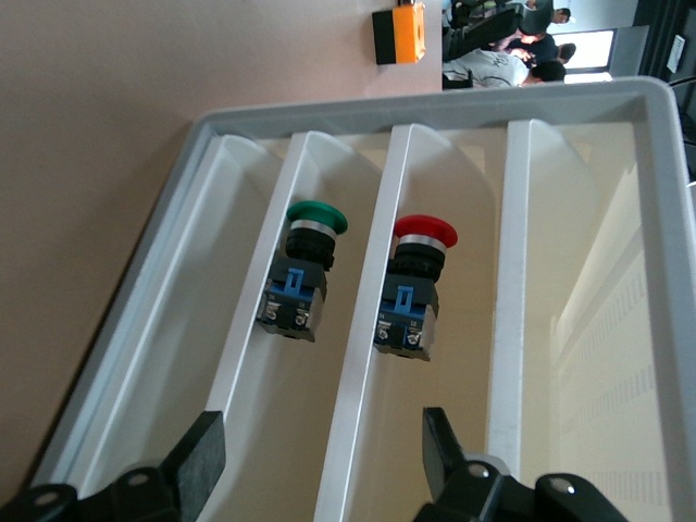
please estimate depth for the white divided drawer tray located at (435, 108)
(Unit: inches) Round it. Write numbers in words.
Nine inches
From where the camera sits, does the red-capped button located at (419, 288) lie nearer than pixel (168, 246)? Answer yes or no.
Yes
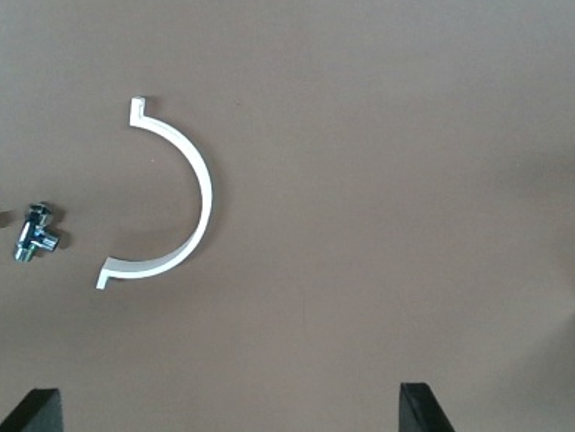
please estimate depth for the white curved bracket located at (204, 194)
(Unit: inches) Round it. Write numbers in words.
Twenty-two inches
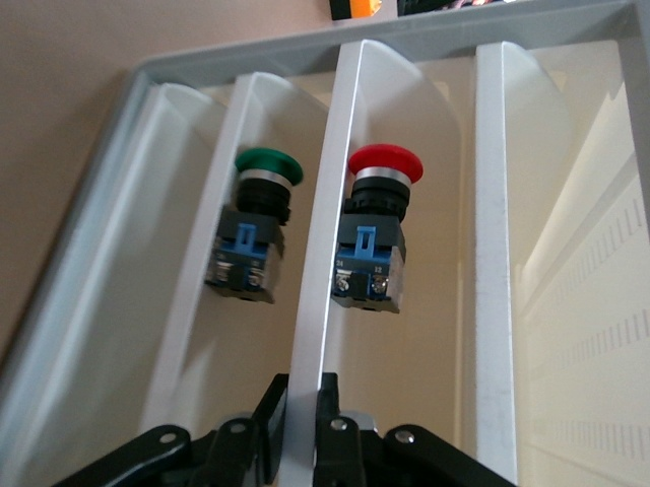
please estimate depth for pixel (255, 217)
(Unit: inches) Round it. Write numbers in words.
Seven inches
